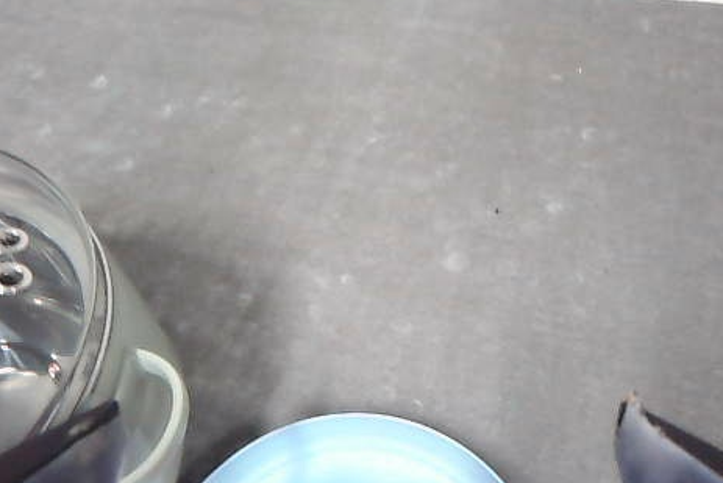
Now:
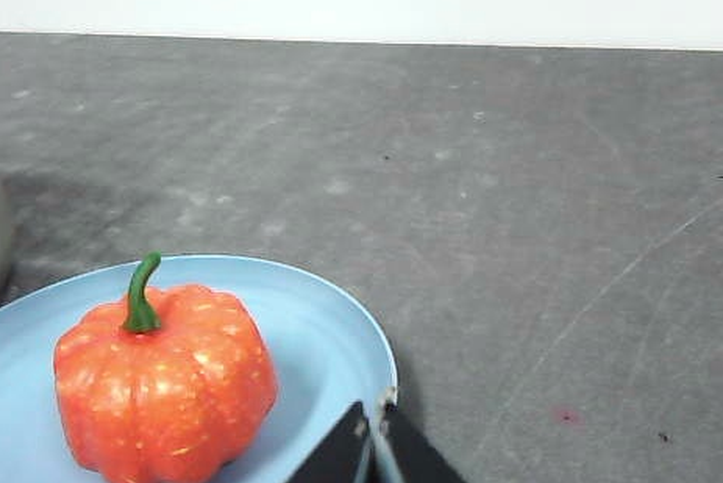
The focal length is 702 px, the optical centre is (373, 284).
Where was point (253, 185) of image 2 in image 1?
[371, 255]
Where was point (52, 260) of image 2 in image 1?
[206, 376]
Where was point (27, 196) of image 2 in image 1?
[157, 270]
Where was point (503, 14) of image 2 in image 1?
out of view
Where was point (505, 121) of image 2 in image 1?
[615, 147]
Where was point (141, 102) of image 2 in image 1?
[228, 102]
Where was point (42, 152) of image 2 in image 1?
[151, 194]
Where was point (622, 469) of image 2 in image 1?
out of view
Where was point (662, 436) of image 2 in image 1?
out of view
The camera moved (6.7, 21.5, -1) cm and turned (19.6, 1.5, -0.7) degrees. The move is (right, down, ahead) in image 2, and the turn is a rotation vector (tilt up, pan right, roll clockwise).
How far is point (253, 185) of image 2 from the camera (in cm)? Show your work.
Match in image 1: (371, 255)
Lens distortion: small
With the camera's turn undone = (371, 255) rotated by (-19.6, -1.5, 0.7) degrees = (351, 502)
Shift in y = 502 - 185 = 317 px
Pixels from centre = 502 - 284 = 218 px
Depth = (focal length × move down - pixels from centre × move ahead) / shift = (702 × 21.5 - 218 × (-1)) / 317 = (15093 - (-218)) / 317 = 15311 / 317 = 48.3 cm
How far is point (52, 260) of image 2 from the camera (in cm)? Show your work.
Match in image 1: (206, 376)
Lens distortion: small
With the camera's turn undone = (206, 376) rotated by (-19.6, -1.5, 0.7) degrees = (163, 642)
Shift in y = 642 - 260 = 382 px
Pixels from centre = 642 - 284 = 358 px
Depth = (focal length × move down - pixels from centre × move ahead) / shift = (702 × 21.5 - 358 × (-1)) / 382 = (15093 - (-358)) / 382 = 15451 / 382 = 40.4 cm
